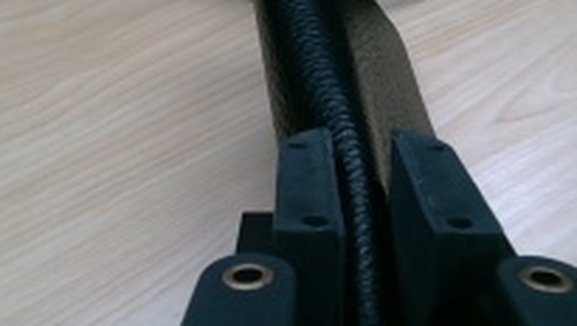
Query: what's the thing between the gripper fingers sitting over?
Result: the dark item with brown sides is over a pale wood-grain surface.
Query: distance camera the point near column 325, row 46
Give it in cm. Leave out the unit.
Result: 14.8
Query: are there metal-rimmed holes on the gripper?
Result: yes, there are
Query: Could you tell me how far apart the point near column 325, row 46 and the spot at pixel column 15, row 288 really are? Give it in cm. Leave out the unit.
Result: 13.2
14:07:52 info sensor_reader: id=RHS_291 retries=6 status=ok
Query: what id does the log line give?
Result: the id in the log line is RHS_291.
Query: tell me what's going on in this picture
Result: a black gripper reaches in from the bottom, with its two fingers on either side of a long item. the item has a dark, ridged strip down the middle and brown, textured sides. behind it is a light surface with a wood grain.
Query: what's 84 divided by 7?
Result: it's 12
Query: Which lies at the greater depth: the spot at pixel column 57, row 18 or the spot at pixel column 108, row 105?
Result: spot at pixel column 57, row 18
